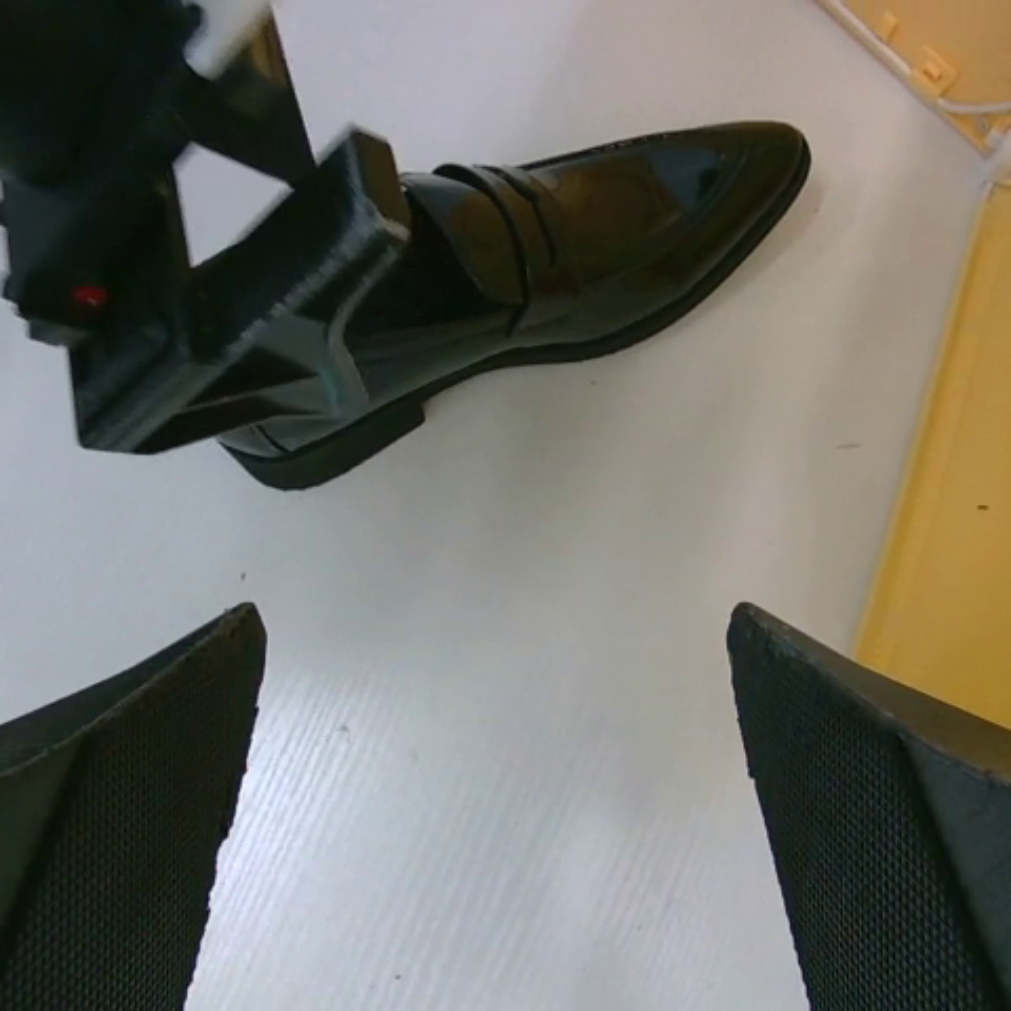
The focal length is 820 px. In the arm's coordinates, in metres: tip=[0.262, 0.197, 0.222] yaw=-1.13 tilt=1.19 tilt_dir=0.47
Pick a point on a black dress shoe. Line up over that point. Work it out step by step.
Black dress shoe: at (569, 258)
Where the gripper would land: (527, 717)
Offset right in the image ≈ 0.023 m
Offset up in the image ≈ 0.183 m
Image right, in the arm's axes = (cos(yaw), sin(yaw)) = (cos(-1.13), sin(-1.13)) = (0.427, -0.904)
Image up, in the arm's axes = (-sin(yaw), cos(yaw)) = (0.904, 0.427)
Move = offset right × image right + offset up × image up = 0.023 × (0.427, -0.904) + 0.183 × (0.904, 0.427) = (0.175, 0.057) m
New position = tip + move = (0.262, 0.197) + (0.175, 0.057) = (0.437, 0.254) m
Length of the move = √(0.175² + 0.057²) = 0.184 m
Lined up already (within 0.02 m)? 0.184 ≥ 0.02, so no
